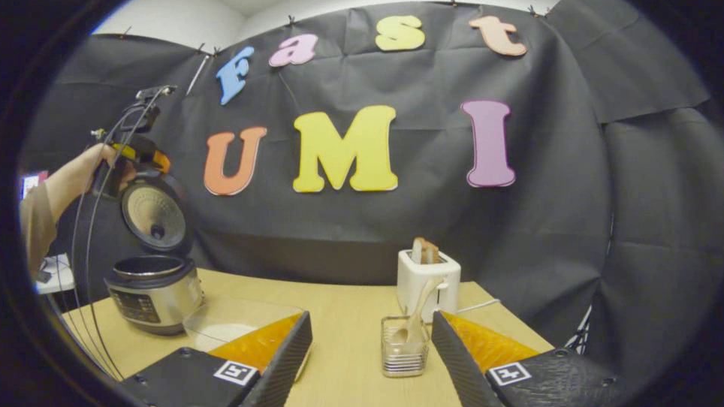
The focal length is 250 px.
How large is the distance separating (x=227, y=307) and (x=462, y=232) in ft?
2.201

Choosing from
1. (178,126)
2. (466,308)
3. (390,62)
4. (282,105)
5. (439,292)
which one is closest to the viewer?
(439,292)

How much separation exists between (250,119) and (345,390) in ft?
3.405

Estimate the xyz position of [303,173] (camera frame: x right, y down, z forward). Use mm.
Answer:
(-191, -115, 800)

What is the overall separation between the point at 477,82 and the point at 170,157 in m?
1.351

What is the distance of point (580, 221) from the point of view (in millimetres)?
541

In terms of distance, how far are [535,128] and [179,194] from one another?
3.300 feet

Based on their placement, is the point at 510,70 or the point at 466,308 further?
the point at 510,70

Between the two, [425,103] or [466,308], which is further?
[425,103]

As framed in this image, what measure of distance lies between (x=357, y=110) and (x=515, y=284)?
32.30 inches

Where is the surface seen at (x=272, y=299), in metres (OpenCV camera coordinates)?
(-0.265, 0.311, 0.633)

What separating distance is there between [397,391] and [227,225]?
861mm

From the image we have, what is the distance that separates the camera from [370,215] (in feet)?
2.423

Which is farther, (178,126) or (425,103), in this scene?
(178,126)

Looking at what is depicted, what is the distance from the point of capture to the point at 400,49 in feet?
2.455

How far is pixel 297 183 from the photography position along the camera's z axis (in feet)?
2.638

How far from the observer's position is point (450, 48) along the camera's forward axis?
0.689 meters

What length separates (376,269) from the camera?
754mm

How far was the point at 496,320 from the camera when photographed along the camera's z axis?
461 mm

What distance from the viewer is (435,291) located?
1.537ft

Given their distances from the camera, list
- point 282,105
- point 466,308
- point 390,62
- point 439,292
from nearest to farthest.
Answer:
point 439,292 → point 466,308 → point 390,62 → point 282,105

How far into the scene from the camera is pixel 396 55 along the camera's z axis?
0.751 metres

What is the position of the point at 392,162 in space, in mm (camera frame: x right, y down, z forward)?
(90, -140, 723)
